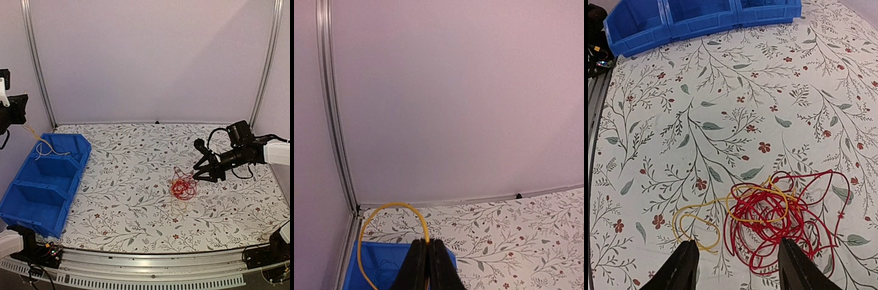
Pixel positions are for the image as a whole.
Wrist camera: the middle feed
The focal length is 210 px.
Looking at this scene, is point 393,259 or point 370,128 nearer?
point 393,259

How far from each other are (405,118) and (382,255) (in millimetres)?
367

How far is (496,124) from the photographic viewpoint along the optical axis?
61.5cm

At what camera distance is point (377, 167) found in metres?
0.629

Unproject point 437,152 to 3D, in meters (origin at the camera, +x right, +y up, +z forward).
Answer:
(-0.007, -0.021, 0.632)

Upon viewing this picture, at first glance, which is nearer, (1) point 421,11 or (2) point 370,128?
(1) point 421,11

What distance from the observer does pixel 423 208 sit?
68.0 cm

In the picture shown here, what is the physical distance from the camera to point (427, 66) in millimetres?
510

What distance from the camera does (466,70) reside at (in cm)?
52.8

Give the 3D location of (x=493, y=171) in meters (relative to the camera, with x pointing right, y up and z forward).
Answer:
(0.190, -0.091, 0.697)

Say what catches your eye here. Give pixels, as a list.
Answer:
- yellow cable (396, 204)

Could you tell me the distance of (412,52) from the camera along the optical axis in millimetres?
488

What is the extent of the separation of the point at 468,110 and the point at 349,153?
38.2 centimetres

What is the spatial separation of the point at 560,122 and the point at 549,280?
1.671 feet

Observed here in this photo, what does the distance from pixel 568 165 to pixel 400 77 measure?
2.380ft

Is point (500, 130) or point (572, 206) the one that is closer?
point (500, 130)

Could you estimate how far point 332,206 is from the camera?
0.521m

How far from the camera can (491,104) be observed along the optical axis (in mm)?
583
